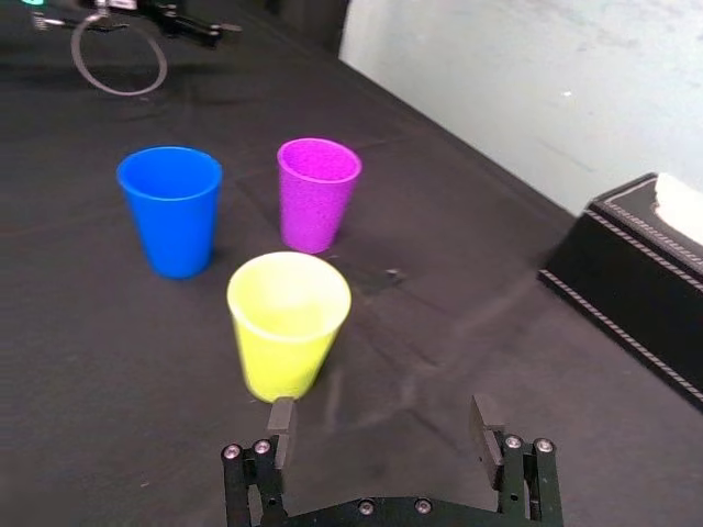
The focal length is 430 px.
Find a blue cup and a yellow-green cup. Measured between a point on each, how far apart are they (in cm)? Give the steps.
Blue cup: pixel (170, 209), depth ≈ 27.2 cm
Yellow-green cup: pixel (288, 324), depth ≈ 28.0 cm
Offset in the image plane ≈ 10.4 cm
Depth offset = 28.0 - 27.2 = 0.8 cm
Distance = sqrt(offset in the image plane^2 + depth offset^2) = sqrt(10.4^2 + 0.8^2) = 10.4 cm
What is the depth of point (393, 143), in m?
0.56
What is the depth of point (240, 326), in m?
0.22
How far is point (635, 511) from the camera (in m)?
0.27
